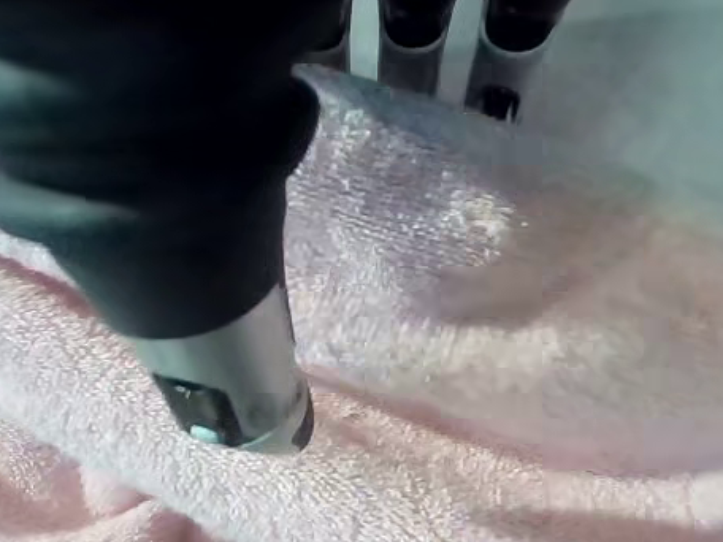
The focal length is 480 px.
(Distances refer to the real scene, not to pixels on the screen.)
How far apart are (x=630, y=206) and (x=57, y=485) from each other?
0.592ft

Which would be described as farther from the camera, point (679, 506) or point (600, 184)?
point (679, 506)

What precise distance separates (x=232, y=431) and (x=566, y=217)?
0.282 ft

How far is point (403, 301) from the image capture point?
11.8 cm

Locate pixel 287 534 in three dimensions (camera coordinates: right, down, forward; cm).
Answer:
(-2.1, 7.4, 13.4)

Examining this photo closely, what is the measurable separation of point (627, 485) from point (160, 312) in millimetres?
140

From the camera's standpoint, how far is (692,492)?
143 mm

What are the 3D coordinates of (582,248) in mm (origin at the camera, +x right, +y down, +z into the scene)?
(52, -6, 118)

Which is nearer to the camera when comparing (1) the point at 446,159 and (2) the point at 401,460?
(1) the point at 446,159

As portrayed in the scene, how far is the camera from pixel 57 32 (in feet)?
0.126

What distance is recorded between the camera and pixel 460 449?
0.138 meters

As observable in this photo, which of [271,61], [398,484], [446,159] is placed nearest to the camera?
[271,61]

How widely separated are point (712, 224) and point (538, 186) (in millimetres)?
50

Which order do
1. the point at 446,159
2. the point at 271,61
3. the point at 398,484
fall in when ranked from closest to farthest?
the point at 271,61, the point at 446,159, the point at 398,484

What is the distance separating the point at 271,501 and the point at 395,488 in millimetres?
35

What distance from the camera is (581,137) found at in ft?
0.507

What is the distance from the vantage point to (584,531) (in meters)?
0.137

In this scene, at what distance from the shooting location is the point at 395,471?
13.4 centimetres

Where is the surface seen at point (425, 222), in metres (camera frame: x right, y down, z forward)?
(0.014, -0.011, 0.107)

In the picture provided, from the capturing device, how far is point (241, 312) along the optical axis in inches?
2.64

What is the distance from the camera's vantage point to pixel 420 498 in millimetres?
134

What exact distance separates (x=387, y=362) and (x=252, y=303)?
0.213 ft

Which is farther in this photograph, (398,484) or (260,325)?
(398,484)
